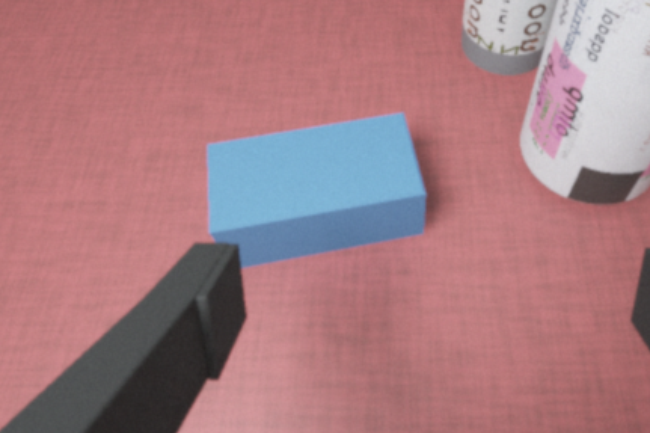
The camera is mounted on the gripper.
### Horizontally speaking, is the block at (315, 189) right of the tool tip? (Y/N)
N

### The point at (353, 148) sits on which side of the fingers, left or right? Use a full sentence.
The lateral correction needed for the point at (353, 148) is to the left.

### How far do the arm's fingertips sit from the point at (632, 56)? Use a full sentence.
Right now, the point at (632, 56) is 9.7 centimeters from the gripper tips.

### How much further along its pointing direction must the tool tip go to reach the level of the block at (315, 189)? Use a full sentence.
The fingertips would draw level with the block at (315, 189) after a forward move of 7.5 centimeters.

